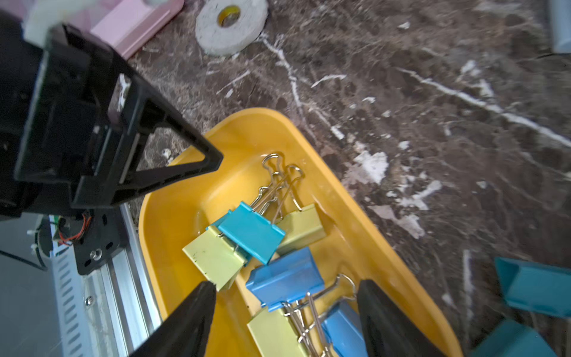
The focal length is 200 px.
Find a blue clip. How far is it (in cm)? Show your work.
Pixel: (284, 278)
Endpoints: (254, 294), (317, 266)
Size in pixels = sqrt((317 - 254)^2 + (294 - 266)^2) = 69 px
Physical size: about 5.4 cm
Distance from the camera = focal length * physical size / size in pixels = 200 * 5.4 / 69 = 15.7 cm
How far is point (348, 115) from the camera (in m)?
0.23
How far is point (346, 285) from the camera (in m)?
0.18
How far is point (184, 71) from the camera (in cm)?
31.1
